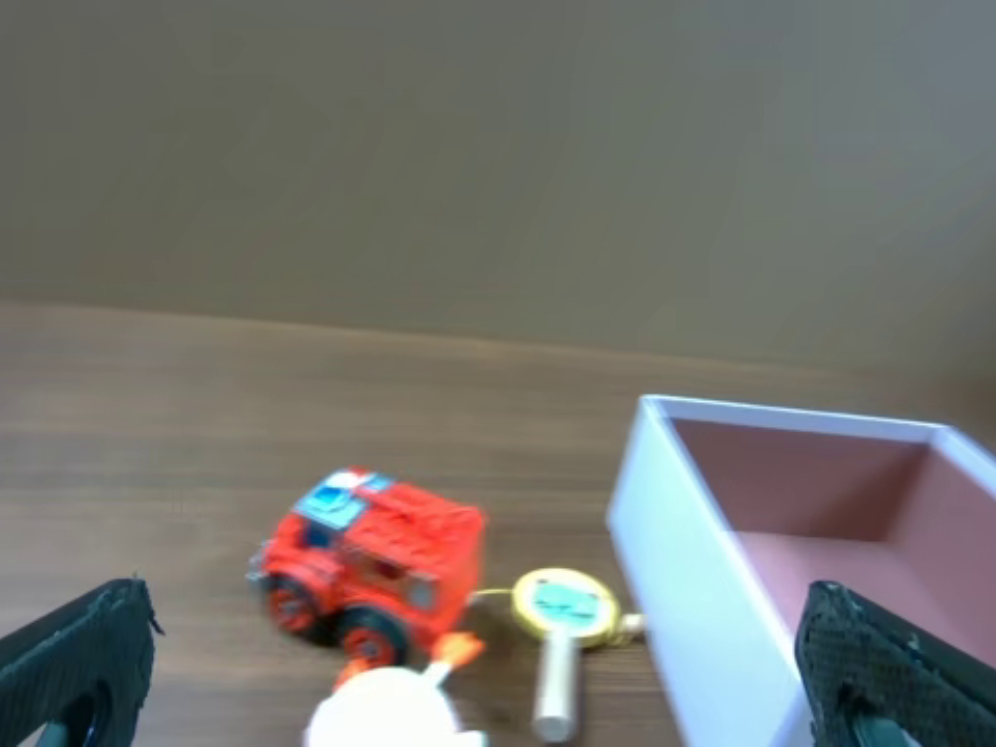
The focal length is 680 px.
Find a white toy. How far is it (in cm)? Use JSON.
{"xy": [386, 708], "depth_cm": 23.4}
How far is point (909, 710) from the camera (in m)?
0.072
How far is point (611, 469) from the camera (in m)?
0.472
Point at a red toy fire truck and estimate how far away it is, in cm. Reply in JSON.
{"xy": [364, 573], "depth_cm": 29.1}
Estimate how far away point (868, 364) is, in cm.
71.0
